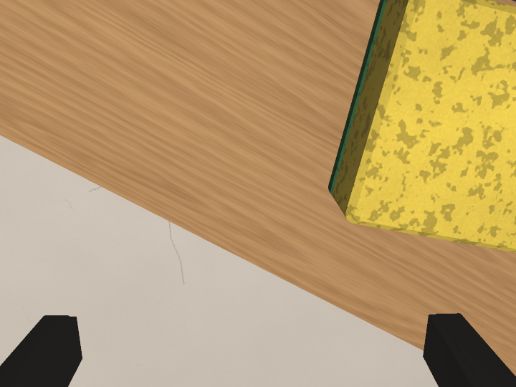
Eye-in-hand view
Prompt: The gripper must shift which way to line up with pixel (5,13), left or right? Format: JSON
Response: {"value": "left"}

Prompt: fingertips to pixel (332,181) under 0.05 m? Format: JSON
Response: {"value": false}

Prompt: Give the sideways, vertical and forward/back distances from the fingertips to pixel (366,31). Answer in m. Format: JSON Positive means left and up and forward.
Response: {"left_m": -0.036, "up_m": 0.071, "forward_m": 0.057}

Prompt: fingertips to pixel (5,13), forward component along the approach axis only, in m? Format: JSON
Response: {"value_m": 0.051}

